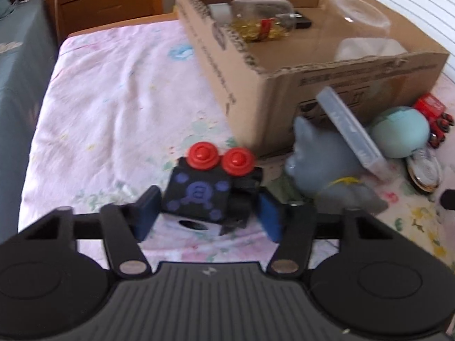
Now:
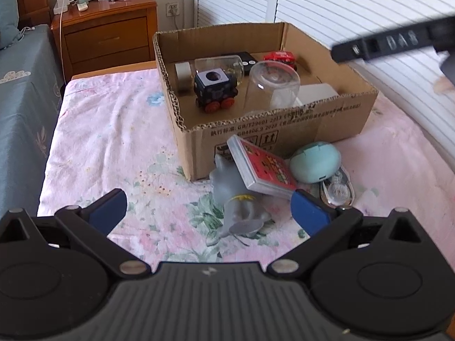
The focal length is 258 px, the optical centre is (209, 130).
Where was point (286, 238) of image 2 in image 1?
hidden
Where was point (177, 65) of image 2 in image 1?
[212, 6]
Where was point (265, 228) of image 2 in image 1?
hidden
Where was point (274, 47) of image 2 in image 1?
[313, 3]
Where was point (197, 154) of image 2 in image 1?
[273, 116]
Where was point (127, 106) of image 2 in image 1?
[143, 61]
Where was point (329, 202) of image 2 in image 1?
[419, 181]
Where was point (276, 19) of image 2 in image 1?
out of view
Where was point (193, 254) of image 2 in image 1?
hidden
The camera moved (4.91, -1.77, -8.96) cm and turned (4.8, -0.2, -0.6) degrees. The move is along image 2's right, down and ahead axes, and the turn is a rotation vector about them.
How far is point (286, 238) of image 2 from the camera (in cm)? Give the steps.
Match in image 1: hidden, so can't triangulate
Depth by eye ≈ 22.3 cm
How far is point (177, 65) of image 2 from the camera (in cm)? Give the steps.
Match in image 1: (212, 6)
Lens distortion: too large to triangulate
Depth by eye ≈ 33.9 cm
